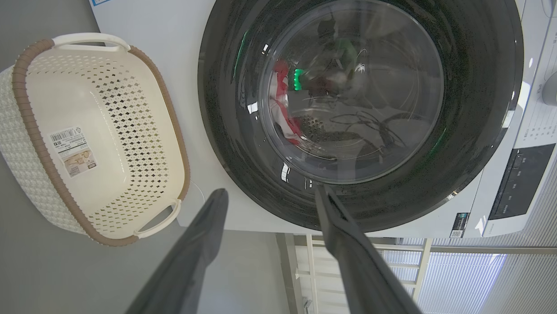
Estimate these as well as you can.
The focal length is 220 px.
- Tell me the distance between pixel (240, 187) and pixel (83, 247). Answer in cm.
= 28.0
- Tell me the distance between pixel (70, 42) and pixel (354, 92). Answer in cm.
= 39.4
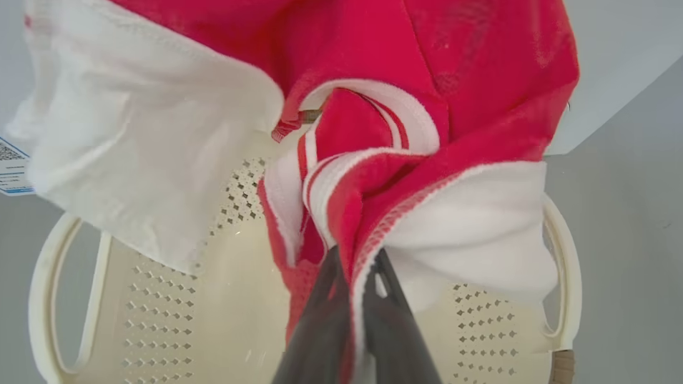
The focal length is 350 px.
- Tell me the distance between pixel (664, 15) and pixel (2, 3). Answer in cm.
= 34.2
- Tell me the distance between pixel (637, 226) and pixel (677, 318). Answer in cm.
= 9.4
